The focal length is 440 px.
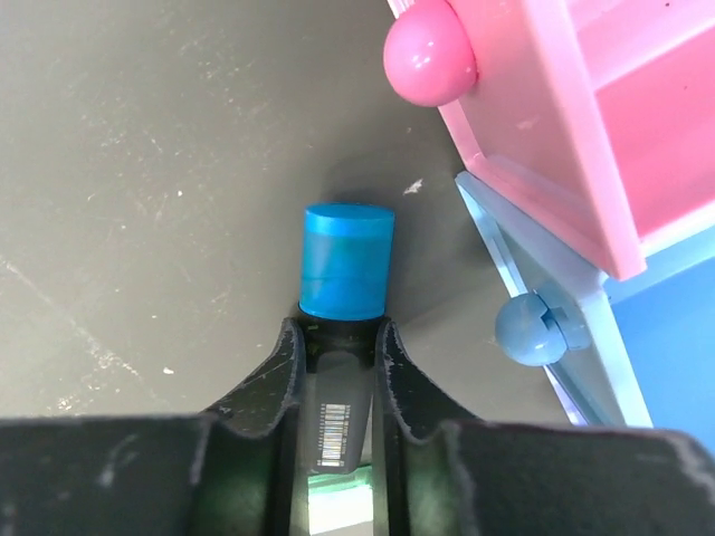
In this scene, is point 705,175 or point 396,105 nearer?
point 705,175

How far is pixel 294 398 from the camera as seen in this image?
0.085 metres

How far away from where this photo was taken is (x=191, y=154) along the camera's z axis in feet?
0.409

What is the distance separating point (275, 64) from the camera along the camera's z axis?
116mm

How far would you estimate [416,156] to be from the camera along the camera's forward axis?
0.130 metres

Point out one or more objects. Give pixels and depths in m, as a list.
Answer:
- pink bin (559, 123): 0.056 m
- black-blue marker (346, 259): 0.121 m

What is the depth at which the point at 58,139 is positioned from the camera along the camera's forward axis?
0.120m

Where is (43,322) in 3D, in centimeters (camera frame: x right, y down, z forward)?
(-10.4, 1.7, 14.4)

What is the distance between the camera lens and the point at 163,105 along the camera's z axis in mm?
119

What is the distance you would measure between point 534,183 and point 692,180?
3.0cm

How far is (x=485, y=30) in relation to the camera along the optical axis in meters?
0.065

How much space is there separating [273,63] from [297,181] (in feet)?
0.107

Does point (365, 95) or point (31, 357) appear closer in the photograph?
point (365, 95)

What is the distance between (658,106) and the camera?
112 millimetres

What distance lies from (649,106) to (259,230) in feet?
0.374

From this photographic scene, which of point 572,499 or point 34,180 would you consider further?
point 34,180

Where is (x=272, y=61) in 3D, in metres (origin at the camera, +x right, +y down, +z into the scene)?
(-0.023, -0.056, 0.116)

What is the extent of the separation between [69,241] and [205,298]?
0.143 ft
